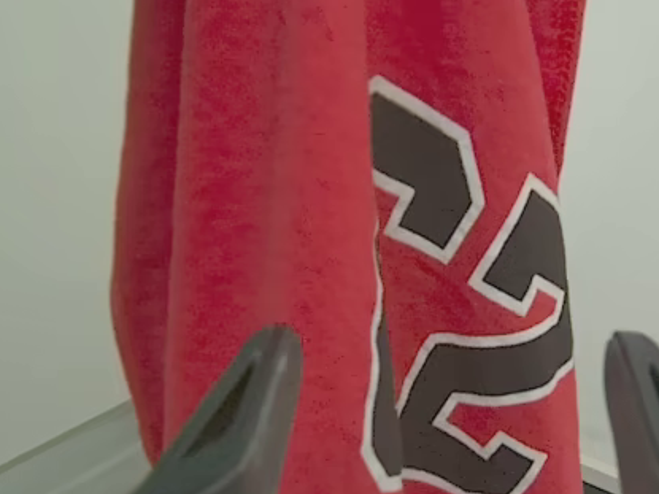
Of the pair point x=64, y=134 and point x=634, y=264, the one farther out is point x=64, y=134.
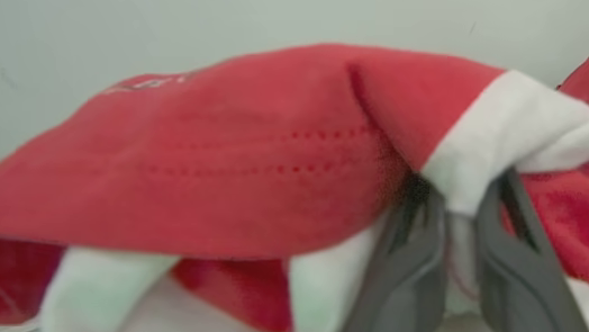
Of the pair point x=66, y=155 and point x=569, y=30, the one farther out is point x=569, y=30.
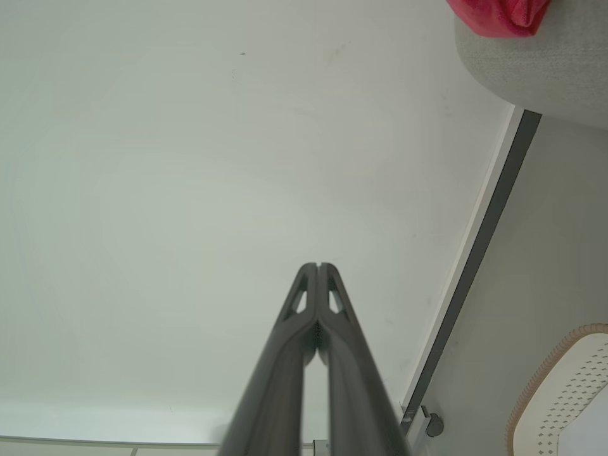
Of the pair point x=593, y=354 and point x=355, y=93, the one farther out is point x=355, y=93.
